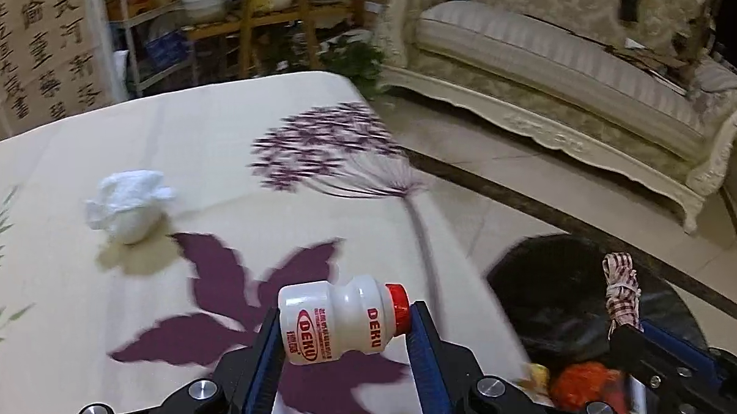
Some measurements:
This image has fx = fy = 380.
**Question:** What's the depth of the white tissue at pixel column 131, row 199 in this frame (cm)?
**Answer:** ~18.1 cm

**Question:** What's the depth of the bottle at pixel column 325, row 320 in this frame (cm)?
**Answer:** ~10.1 cm

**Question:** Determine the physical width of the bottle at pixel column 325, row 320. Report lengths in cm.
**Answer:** ~1.9 cm

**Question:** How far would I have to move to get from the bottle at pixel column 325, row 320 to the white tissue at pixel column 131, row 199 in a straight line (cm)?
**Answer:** ~14.3 cm

